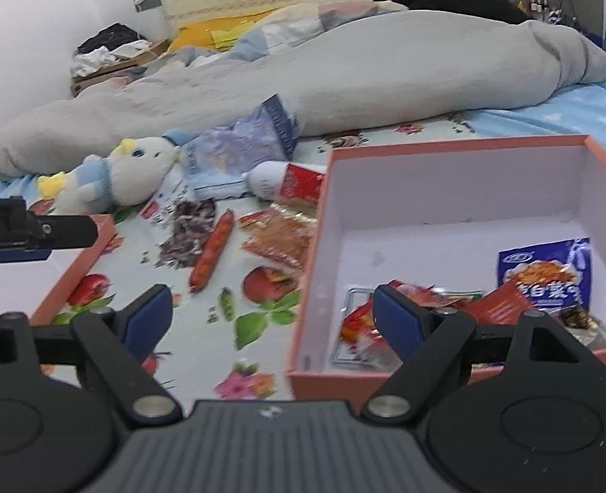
what's the real distance point 365,93 to point 87,74
Report lengths in inches. -> 65.3 in.
Please determine how far apart point 28,106 and the blue snack bag near 542,272 are. Report lengths in inches. -> 75.3 in.
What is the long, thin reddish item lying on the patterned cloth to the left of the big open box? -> A wrapped sausage
Check the photo: how much farther is point 28,106 than point 136,90, in inches? -> 21.6 in.
Which one is farther, camera-wise: point 365,93 or the blue snack bag near 542,272? -> Point 365,93.
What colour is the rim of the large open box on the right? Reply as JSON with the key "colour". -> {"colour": "pink"}
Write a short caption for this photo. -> Gripper facing packaged snacks on a table
